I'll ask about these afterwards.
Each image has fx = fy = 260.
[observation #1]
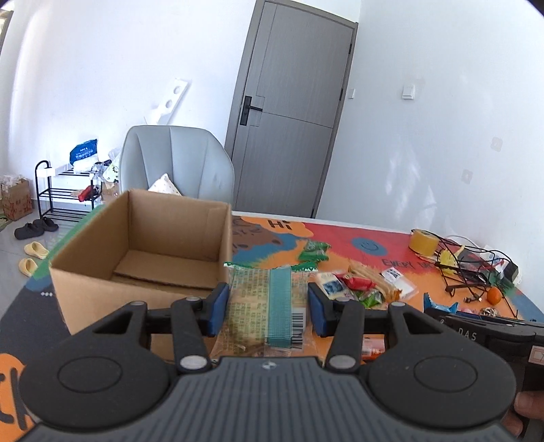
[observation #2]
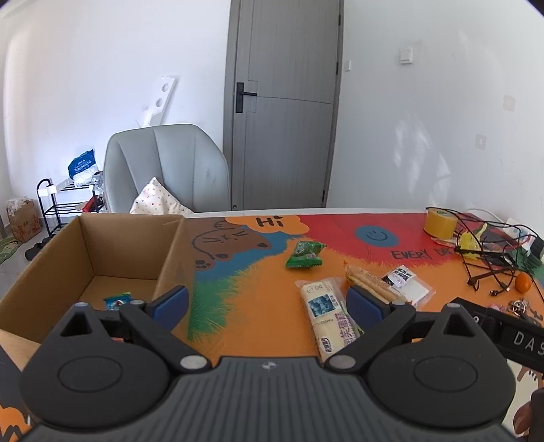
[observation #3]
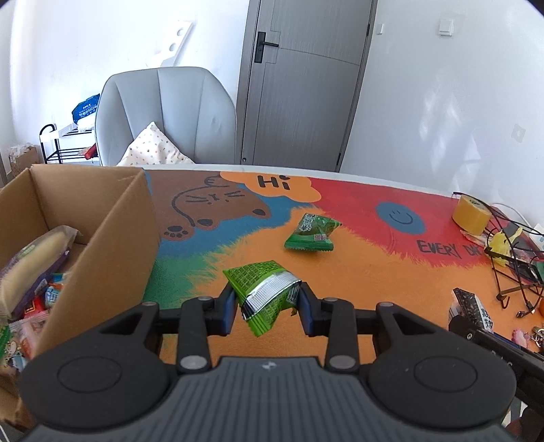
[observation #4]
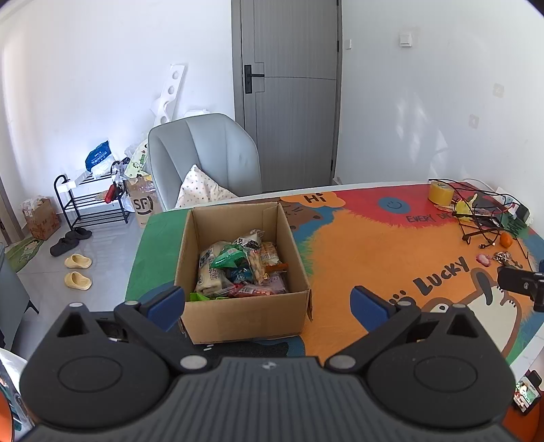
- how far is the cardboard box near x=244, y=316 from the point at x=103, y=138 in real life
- 2.05 m
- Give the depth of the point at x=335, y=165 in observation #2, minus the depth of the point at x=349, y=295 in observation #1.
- 1.61 m
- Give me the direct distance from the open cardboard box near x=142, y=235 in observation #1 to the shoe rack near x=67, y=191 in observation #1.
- 2.02 m
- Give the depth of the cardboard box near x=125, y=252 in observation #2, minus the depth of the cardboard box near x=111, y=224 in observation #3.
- 0.15 m
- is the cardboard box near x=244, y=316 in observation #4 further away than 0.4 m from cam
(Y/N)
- N
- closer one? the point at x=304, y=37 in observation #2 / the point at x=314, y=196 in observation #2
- The point at x=304, y=37 in observation #2
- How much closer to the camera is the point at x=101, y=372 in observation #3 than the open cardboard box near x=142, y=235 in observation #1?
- 0.29 m
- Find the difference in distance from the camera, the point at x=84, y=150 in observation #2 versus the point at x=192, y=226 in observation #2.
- 1.09 m
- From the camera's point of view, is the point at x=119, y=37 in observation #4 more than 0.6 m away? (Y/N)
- Y
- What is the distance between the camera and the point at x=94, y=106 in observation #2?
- 1.43 m
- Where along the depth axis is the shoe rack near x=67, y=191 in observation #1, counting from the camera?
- 1.62 m
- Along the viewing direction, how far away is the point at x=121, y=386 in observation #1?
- 0.04 m
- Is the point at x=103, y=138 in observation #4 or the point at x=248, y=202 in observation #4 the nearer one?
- The point at x=248, y=202 in observation #4
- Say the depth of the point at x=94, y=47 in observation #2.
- 1.21 m
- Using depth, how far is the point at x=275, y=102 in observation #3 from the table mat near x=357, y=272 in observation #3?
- 1.64 m
